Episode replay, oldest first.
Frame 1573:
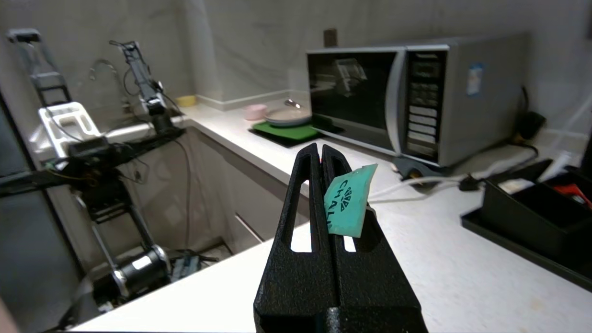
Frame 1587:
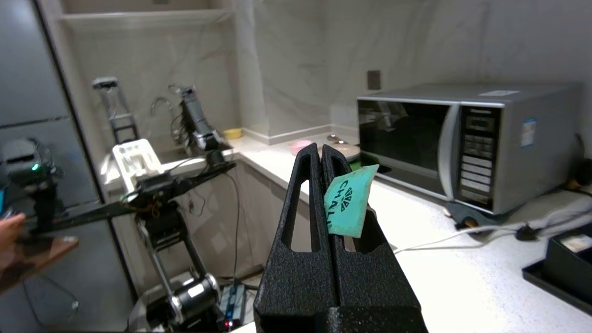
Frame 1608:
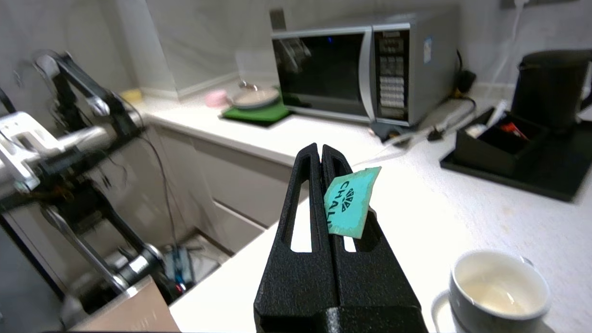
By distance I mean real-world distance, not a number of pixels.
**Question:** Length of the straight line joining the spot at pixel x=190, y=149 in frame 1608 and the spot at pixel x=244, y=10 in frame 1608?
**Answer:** roughly 74 centimeters

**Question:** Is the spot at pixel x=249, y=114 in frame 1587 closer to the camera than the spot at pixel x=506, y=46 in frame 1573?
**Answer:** no

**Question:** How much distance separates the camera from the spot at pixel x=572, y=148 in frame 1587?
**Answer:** roughly 82 centimeters

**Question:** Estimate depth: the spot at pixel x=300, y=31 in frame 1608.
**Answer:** roughly 94 centimeters

